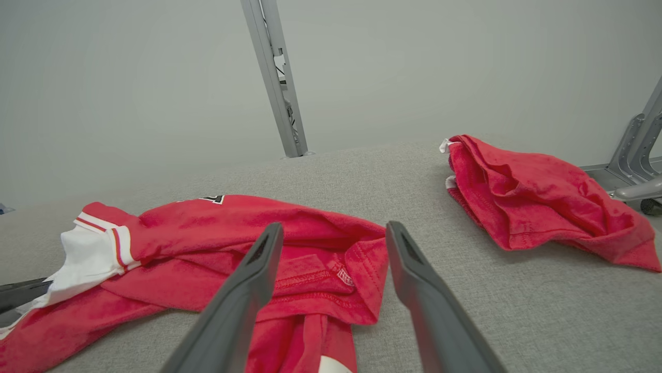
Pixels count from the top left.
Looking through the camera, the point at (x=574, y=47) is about 58.1 cm away.
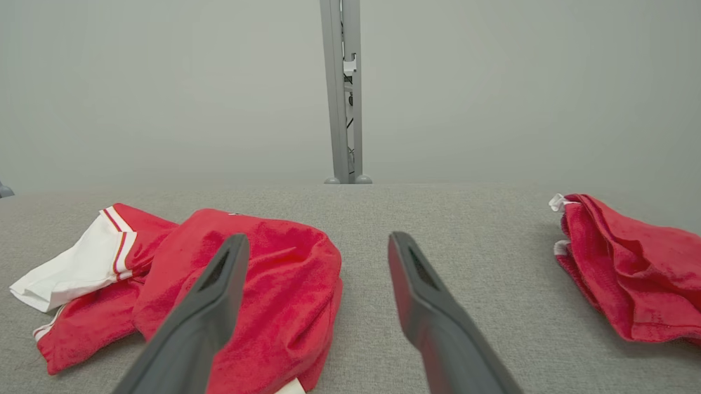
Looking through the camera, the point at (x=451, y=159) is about 77.3 cm away.
